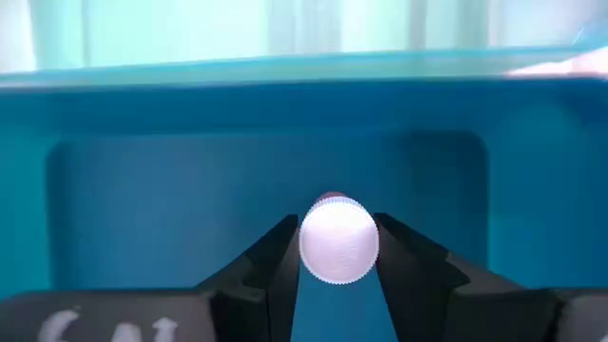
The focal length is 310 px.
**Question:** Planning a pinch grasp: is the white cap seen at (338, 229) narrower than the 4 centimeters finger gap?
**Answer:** yes

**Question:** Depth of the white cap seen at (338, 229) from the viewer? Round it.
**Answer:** 4 inches

